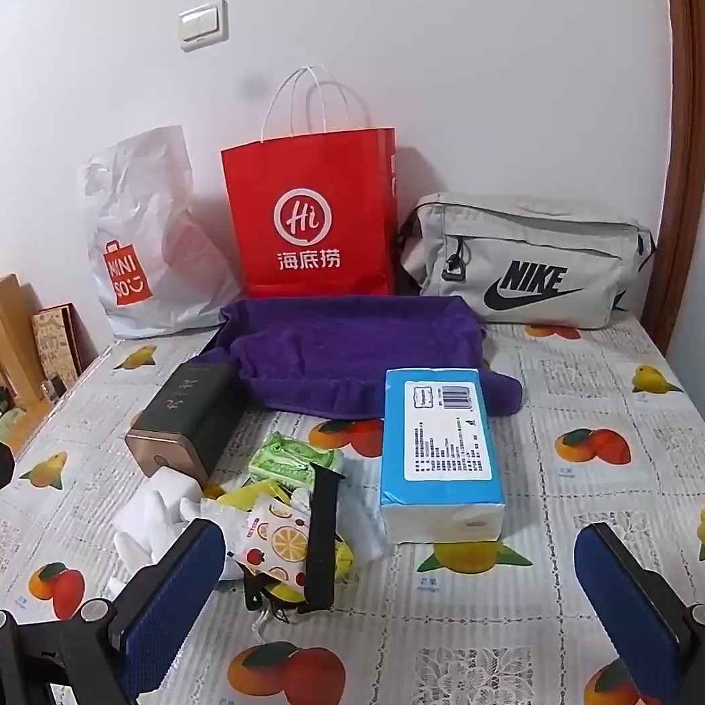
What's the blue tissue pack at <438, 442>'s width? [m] Approximately 0.087 meters.
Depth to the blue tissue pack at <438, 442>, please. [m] Close to 0.319 meters.
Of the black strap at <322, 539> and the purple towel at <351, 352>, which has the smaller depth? The black strap sits closer.
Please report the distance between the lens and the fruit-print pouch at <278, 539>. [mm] Roughly 255 millimeters.
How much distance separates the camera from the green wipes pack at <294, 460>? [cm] Approximately 34.0 centimeters.
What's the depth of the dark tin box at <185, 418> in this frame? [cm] Depth: 34.2 centimeters.
